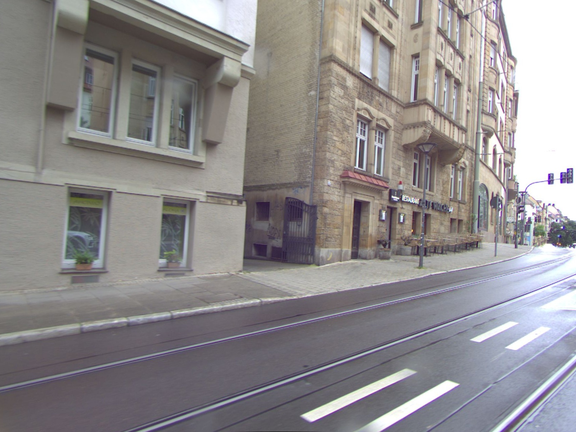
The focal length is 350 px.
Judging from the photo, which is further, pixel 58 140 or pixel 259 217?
pixel 259 217

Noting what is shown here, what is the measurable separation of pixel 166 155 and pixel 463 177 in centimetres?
2036

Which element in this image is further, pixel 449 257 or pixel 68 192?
pixel 449 257

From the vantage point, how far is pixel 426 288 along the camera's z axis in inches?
327

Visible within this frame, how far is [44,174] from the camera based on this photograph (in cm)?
700

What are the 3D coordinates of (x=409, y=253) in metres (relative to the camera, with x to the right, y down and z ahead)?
(5.26, 1.59, 15.47)

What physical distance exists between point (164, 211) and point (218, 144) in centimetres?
225

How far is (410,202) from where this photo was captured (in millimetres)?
17398

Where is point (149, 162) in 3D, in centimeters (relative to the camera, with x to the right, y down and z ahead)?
(-332, -124, 844)

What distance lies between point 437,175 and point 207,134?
14952 mm

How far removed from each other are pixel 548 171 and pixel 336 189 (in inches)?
1157

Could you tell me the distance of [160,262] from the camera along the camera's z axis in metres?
8.92

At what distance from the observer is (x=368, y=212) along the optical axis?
14529 mm

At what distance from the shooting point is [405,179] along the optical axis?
1704 centimetres

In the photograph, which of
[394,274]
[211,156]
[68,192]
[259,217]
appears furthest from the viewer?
[259,217]

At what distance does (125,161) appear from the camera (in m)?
8.14

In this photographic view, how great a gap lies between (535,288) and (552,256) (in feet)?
35.6

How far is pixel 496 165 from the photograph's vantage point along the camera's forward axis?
34.2 m

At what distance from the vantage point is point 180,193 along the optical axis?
8.83m

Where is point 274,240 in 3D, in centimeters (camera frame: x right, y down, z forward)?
(-52, 93, 1382)

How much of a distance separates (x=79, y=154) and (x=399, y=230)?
13441mm

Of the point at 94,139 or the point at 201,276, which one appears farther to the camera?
the point at 201,276

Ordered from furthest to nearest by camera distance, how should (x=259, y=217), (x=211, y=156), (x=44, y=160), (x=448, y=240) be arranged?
(x=448, y=240) → (x=259, y=217) → (x=211, y=156) → (x=44, y=160)
